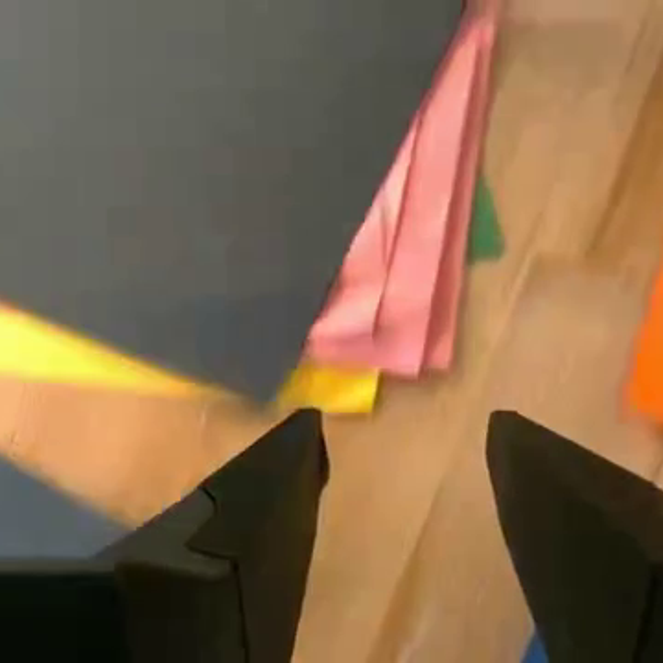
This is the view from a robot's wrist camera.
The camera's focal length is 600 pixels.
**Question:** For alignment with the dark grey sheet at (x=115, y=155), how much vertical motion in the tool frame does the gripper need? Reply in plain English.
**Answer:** The gripper's vertical error to the dark grey sheet at (x=115, y=155), expressed in its own frame, is 45mm up.

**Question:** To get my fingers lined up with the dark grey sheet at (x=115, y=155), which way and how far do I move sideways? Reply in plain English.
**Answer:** Compared with the fingertips, the dark grey sheet at (x=115, y=155) sits off to the side by 91mm left.

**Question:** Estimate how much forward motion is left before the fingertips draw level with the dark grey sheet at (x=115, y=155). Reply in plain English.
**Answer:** The along-axis distance from the fingertips to the dark grey sheet at (x=115, y=155) works out to 118mm.

